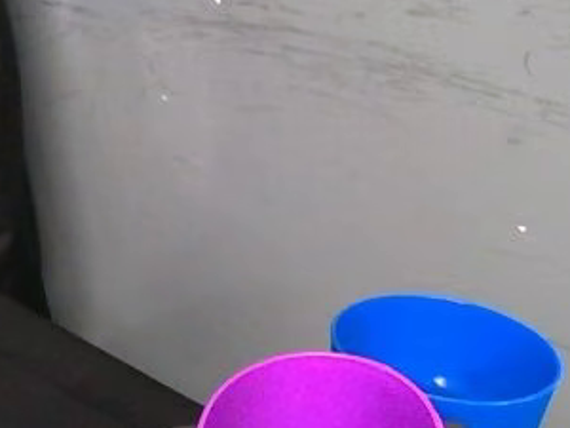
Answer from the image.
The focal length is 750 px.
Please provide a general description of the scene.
Two open, round containers, one blue and one vivid purple, appear near the bottom of the view, with the purple one in front. Behind them is a plain grey surface with dark scuffs and a few small bright spots. Dark areas are visible along the left side and in the lower left corner.
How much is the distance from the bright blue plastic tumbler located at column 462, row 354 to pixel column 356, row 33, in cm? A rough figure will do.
36 centimetres
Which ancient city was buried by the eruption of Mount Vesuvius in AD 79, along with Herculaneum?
Pompeii.
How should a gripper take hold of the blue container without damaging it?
It should grip the rim or side wall gently, using only enough force to prevent slipping.
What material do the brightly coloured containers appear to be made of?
They appear to be plastic.
